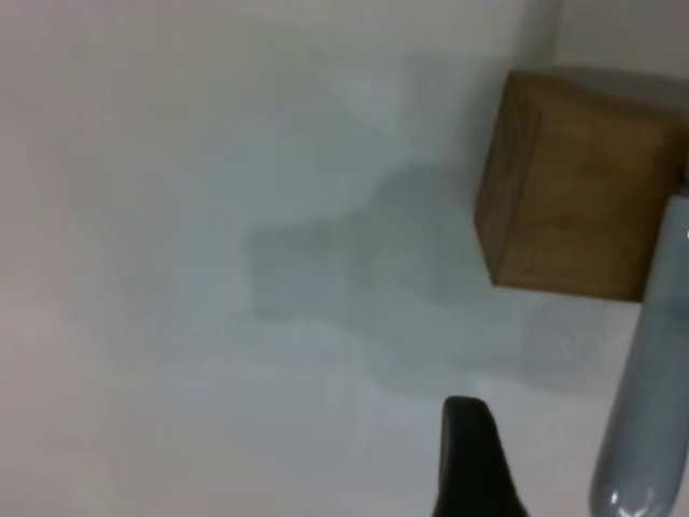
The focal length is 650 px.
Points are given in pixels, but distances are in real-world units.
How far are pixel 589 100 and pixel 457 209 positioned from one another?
0.128 feet

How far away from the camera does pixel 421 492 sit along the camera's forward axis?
18.8cm

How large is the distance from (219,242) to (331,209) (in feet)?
0.09

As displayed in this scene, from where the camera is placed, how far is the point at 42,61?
14.0cm

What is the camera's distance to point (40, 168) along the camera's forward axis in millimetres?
151

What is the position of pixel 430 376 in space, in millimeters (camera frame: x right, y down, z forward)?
(24, 29, 169)

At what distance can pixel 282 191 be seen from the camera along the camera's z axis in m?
0.15

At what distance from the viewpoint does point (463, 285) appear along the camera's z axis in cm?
15.6

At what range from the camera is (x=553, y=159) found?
108 mm

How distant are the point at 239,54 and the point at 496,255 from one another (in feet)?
0.22

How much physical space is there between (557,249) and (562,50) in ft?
0.14

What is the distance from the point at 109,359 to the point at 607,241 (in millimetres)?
126

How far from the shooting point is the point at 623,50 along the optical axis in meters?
0.13

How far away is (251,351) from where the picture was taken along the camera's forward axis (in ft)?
0.56

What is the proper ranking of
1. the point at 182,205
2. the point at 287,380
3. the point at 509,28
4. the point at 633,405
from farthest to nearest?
the point at 287,380, the point at 182,205, the point at 509,28, the point at 633,405

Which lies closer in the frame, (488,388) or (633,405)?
(633,405)

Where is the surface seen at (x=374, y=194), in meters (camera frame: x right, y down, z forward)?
(0.008, -0.016, 0.148)

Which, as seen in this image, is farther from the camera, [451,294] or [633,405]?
[451,294]

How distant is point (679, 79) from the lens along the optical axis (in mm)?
132

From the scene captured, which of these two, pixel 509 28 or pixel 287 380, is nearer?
pixel 509 28

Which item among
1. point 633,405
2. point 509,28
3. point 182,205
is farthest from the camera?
point 182,205

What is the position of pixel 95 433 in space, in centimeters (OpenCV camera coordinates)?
(-6.9, 4.8, 18.7)

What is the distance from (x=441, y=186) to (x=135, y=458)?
0.12 meters
